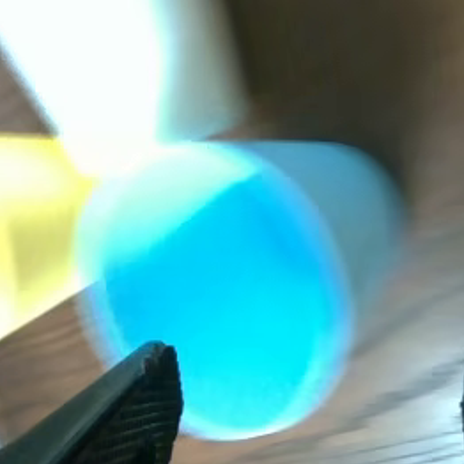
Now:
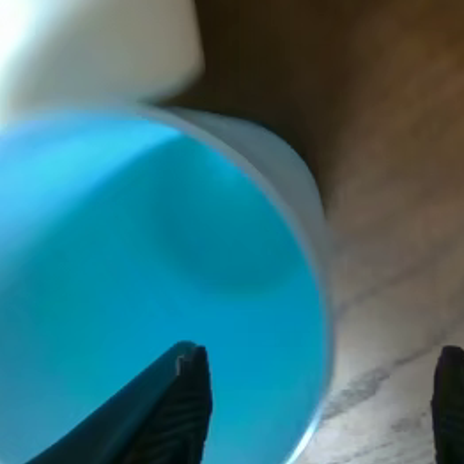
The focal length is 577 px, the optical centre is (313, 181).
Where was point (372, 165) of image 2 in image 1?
[444, 187]
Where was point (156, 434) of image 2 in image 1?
on the gripper
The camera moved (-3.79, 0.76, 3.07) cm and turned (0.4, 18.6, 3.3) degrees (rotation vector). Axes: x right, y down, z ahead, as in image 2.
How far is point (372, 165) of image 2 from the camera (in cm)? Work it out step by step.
Same point in image 1: (444, 187)
Lens distortion: small
Without the rotation = (444, 187) rotated by (-0.4, -18.6, -3.3) degrees = (255, 189)
Shift in x = 255 - 372 = -117 px
Pixels from centre = 255 - 313 = -58 px
Depth = (focal length * move right - pixels from centre * move ahead) / shift = (577 * (-3.79) - (-58) * 3.07) / (-117) = (-2186.83 - (-178.06)) / (-117) = -2008.77 / (-117) = 17.2 cm
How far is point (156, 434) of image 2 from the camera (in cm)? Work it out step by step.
Same point in image 1: it moves with the camera, so can't triangulate
Depth: about 7.0 cm
